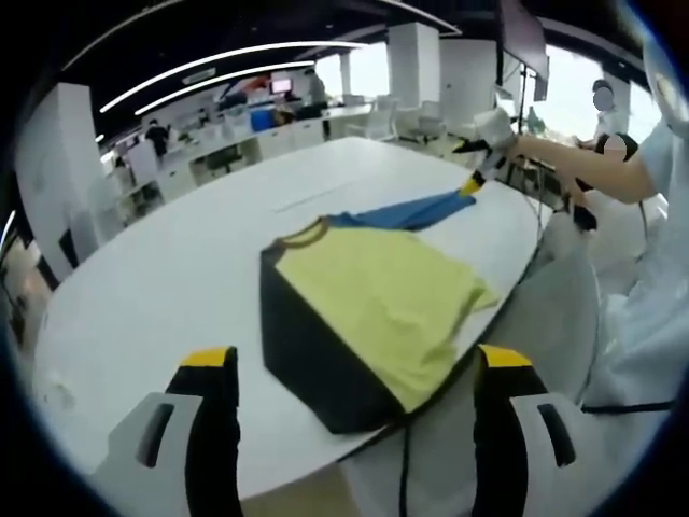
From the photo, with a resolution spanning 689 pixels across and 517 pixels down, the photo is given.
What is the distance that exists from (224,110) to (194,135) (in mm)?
1461

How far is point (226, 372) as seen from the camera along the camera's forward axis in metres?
0.073

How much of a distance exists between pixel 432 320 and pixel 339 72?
6953 mm

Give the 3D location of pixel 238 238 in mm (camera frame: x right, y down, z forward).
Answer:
(-295, -36, 536)

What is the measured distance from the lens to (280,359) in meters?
0.285

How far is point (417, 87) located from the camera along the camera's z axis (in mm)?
3338

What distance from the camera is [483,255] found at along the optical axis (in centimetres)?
43.1

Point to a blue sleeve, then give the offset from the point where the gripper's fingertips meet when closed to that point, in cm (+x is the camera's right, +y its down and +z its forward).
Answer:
(415, 210), offset (16.2, -15.9, 44.8)

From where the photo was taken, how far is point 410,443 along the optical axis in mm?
195

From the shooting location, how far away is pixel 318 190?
28.06 inches

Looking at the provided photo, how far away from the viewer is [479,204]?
597 mm

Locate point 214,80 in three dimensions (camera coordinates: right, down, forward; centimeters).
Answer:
(-373.6, -464.0, 396.8)

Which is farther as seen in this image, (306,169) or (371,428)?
(306,169)

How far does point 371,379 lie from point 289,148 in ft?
8.351

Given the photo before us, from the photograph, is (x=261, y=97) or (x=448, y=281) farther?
(x=261, y=97)

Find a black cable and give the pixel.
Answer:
(404, 474)

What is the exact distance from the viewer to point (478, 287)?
35.3 cm

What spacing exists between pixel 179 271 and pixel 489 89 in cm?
520.5

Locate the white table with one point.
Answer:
[140,291]

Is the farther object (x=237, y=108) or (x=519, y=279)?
(x=237, y=108)
